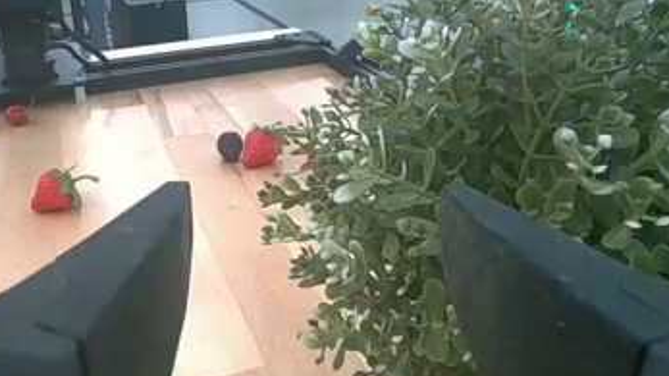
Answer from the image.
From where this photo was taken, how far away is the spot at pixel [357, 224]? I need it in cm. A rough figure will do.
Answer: About 18 centimeters.
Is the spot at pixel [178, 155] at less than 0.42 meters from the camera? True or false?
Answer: False
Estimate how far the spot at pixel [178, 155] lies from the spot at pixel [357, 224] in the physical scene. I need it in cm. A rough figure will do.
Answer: The distance is about 41 centimeters.
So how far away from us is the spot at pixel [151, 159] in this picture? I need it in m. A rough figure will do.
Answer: It's roughly 0.56 meters from the lens.
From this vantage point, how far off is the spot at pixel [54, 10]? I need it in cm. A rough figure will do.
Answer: About 65 centimeters.
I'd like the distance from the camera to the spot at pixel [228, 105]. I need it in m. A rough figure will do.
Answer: 0.68 meters from the camera.
